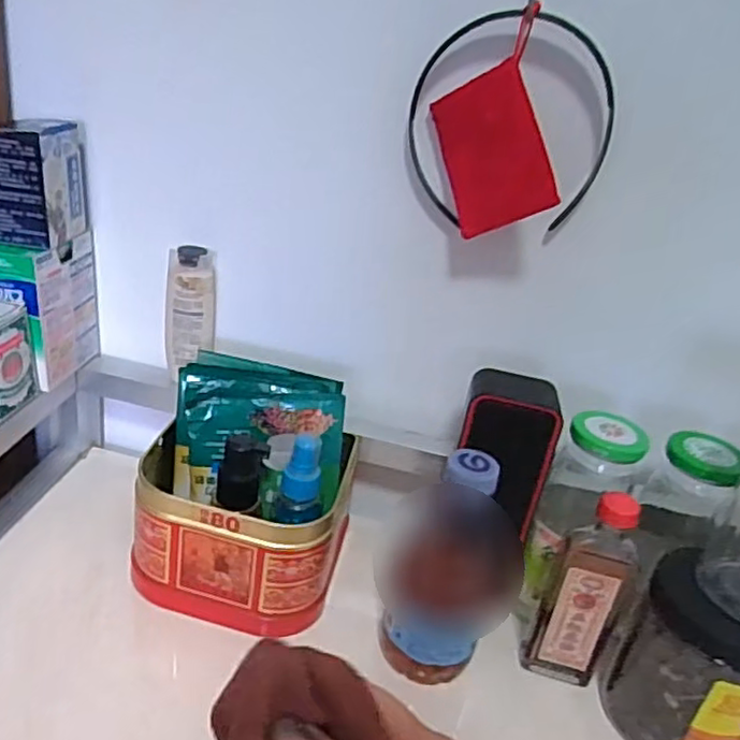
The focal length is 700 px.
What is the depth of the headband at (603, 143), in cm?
45.7
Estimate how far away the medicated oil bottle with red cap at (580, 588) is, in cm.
45.4
